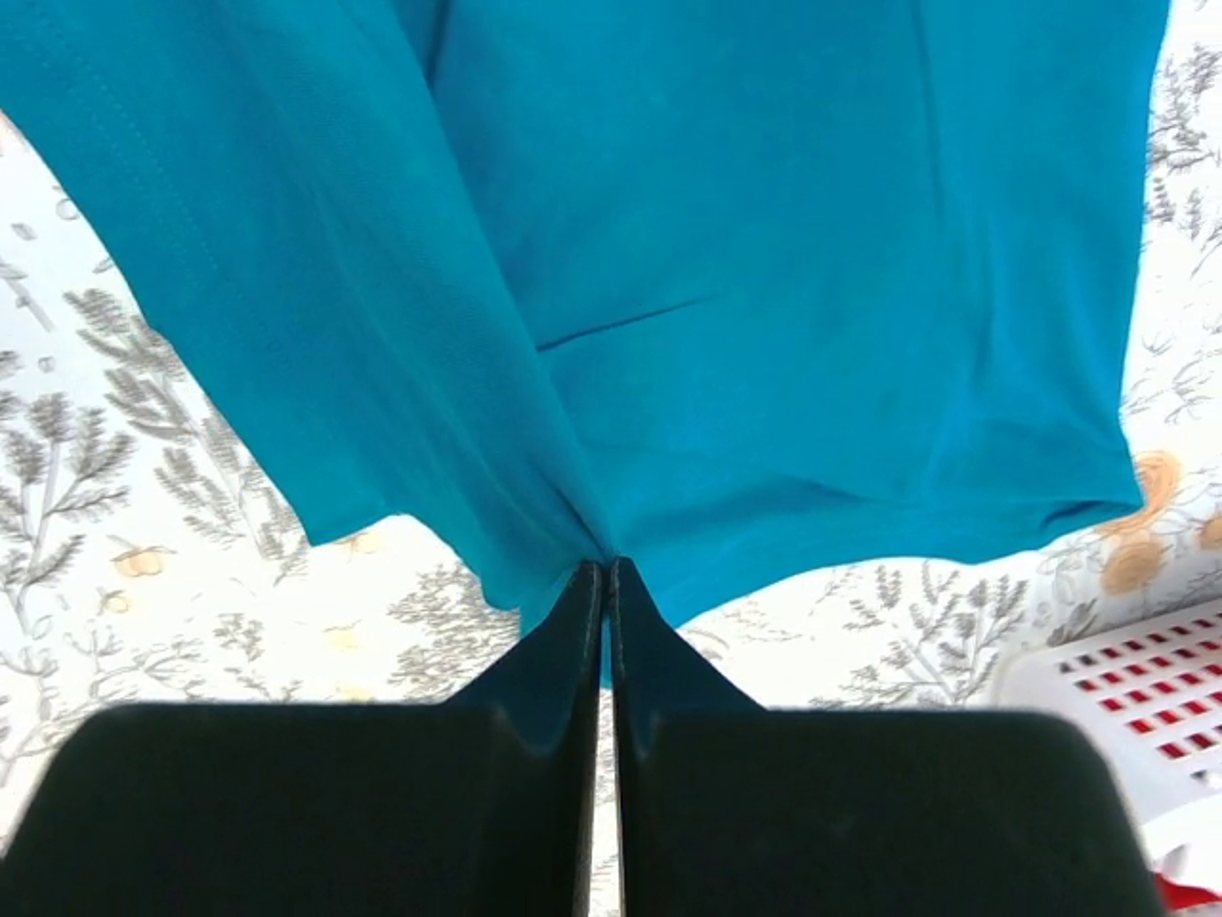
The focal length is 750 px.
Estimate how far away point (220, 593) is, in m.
0.249
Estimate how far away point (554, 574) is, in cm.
19.6
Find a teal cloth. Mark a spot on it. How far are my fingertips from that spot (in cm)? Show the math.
Where the fingertips would meet: pixel (604, 563), depth ≈ 14.9 cm
Teal cloth: pixel (736, 295), depth ≈ 22.2 cm
Forward = object depth − fingertip depth = 22.2 − 14.9 = 7.3 cm
Right of the fingertips ≈ 3.8 cm
Down from the fingertips ≈ -7.0 cm
Total distance = √(forward² + right² + down²) = √(7.3² + 3.8² + (-7.0)²) = 10.8 cm
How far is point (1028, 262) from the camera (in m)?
0.233
